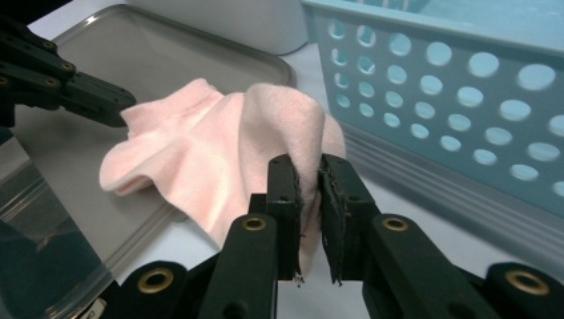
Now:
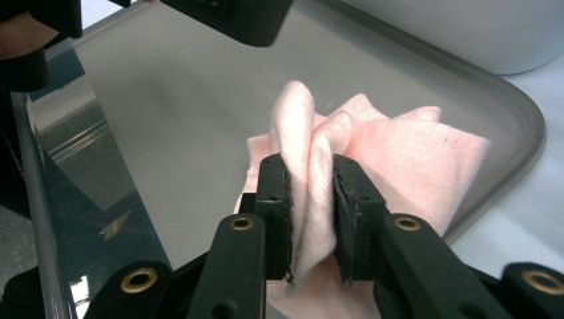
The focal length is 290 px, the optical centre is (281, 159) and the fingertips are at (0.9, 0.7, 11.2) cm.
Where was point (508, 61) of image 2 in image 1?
[278, 45]
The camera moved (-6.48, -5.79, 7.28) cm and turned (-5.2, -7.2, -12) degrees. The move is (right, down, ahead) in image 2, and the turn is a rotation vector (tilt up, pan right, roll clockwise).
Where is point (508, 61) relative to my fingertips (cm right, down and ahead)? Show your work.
Same point in image 1: (278, 45)
Lens distortion: small
With the camera's turn undone = (278, 45) rotated by (5.2, 7.2, 12) degrees = (343, 18)
Shift in x = 343 - 508 = -165 px
Pixels from centre = 343 - 281 = 62 px
Depth = (focal length * move right - pixels from centre * move ahead) / shift = (290 * (-6.48) - 62 * 7.28) / (-165) = (-1879.2 - 451.36) / (-165) = -2330.56 / (-165) = 14.1 cm
Right of the camera: about 11.2 cm
Down from the camera: about -4.8 cm
From the fingertips = (right, down, depth) - fingertips = (11.2, -4.8, 14.1) - (0.9, 0.7, 11.2) = (10.3, -5.5, 2.9) cm
Between the fingers? no
